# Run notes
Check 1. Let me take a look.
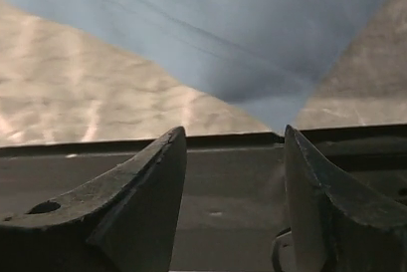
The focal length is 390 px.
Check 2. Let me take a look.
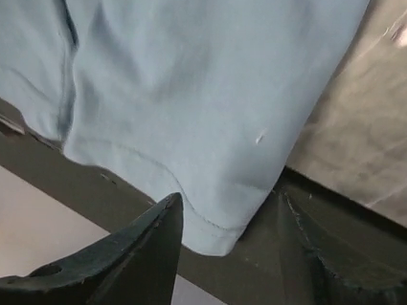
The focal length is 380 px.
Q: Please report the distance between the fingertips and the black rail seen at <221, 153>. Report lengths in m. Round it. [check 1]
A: Approx. 0.04 m
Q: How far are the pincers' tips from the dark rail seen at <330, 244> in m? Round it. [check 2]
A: Approx. 0.06 m
